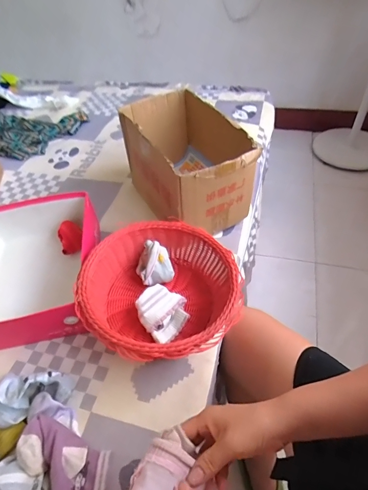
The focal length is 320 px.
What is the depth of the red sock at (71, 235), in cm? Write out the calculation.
Opposite edges: (68, 220), (68, 255)
Real size ≈ 8.2 cm
Apparent size = 255 − 220 = 35 px
Distance from the camera = focal length × real size ÷ apparent size = 320 × 8.2 ÷ 35 = 75.0 cm
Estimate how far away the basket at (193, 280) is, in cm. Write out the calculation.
Opposite edges: (75, 290), (242, 290)
Real size ≈ 31.0 cm
Apparent size = 242 − 75 = 167 px
Distance from the camera = focal length × real size ÷ apparent size = 320 × 31.0 ÷ 167 = 59.4 cm
